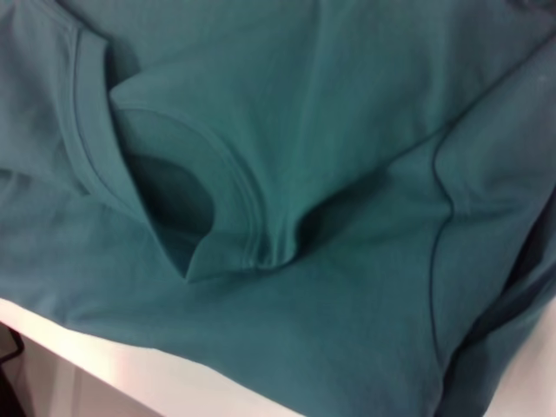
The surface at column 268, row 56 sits 23 cm from the camera.
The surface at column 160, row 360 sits 29 cm from the camera.
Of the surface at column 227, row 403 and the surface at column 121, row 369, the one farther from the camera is the surface at column 121, row 369.
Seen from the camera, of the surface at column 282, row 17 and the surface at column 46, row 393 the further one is the surface at column 46, row 393.
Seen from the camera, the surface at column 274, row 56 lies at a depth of 23 cm.
